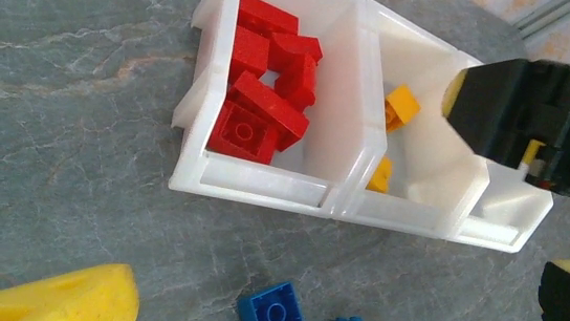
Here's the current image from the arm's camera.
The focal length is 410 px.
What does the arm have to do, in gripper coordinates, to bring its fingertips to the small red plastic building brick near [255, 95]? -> It's 5.9 cm left, 3.6 cm down and 21.1 cm forward in the gripper's frame.
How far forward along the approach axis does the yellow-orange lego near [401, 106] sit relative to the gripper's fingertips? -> Roughly 29.9 cm.
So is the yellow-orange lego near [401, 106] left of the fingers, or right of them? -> The answer is right.
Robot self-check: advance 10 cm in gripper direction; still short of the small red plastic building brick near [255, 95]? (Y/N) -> Y
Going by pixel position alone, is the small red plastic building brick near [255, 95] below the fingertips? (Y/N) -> N.
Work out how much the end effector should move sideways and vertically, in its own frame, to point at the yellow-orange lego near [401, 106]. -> The alignment correction needed for the yellow-orange lego near [401, 106] in the gripper frame is 6.3 cm right and 8.0 cm down.
